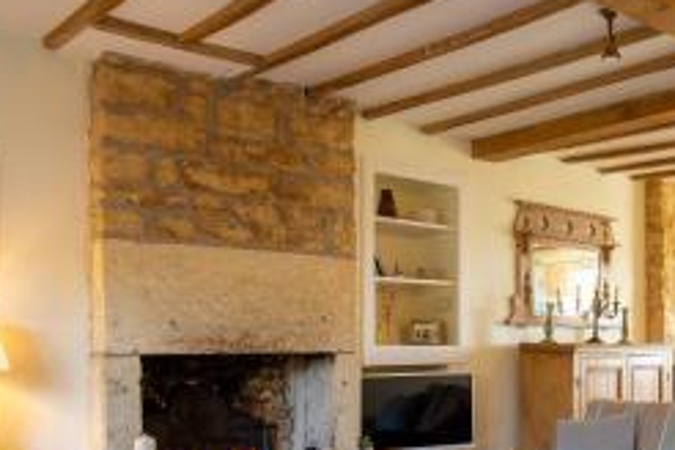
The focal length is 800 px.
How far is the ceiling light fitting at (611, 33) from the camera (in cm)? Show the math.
Edge pixels: (608, 7), (611, 60)
True size ≈ 20.9 cm
Size in the image = √((611 − 608)² + (60 − 7)²) = 53 px
Distance = focal length × true size / size in the image = 800 × 20.9 / 53 = 315.5 cm
